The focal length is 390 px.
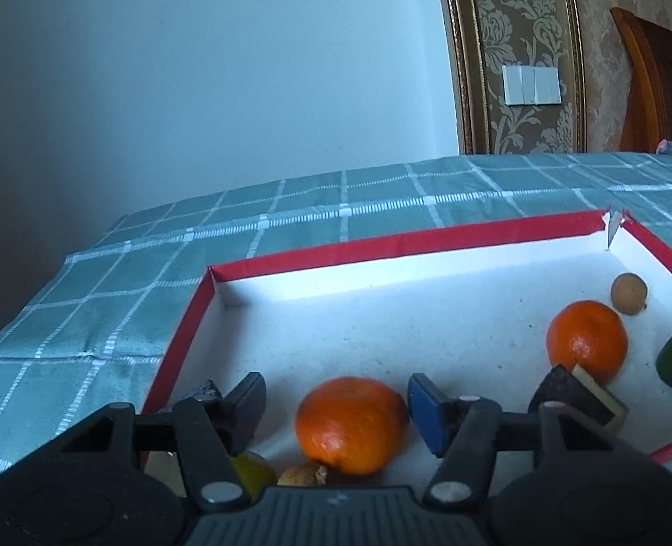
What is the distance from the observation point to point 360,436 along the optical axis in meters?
0.133

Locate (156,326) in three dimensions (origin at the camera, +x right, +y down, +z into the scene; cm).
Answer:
(-13.7, 4.0, 27.4)

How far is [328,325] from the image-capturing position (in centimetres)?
24.1

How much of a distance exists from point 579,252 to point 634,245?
4.8 centimetres

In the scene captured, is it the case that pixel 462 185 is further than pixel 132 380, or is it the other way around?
pixel 462 185

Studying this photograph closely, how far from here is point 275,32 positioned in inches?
25.29

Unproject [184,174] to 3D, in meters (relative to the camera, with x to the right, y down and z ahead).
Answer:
(-0.300, -0.197, 0.719)

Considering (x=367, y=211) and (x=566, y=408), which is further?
(x=367, y=211)

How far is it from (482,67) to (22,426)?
2.919ft

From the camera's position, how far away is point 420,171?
0.510 meters

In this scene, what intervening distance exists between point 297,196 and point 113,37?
525 millimetres

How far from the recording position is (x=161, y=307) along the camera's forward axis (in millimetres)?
302

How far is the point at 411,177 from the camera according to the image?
0.494m

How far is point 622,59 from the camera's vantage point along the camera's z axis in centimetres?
80.4

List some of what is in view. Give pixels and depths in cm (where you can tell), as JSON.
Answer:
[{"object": "dark cut fruit", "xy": [578, 399]}, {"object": "orange", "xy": [351, 425], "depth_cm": 13.5}, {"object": "yellow-green fruit", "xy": [249, 469], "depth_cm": 12.7}, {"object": "red-walled box", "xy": [295, 259], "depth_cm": 27.0}, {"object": "small brown round fruit", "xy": [628, 293], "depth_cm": 19.1}]

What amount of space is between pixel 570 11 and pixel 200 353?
1046mm

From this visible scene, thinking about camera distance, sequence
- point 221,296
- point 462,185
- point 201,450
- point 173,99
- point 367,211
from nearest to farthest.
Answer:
point 201,450 < point 221,296 < point 367,211 < point 462,185 < point 173,99

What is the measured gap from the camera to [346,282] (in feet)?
0.886
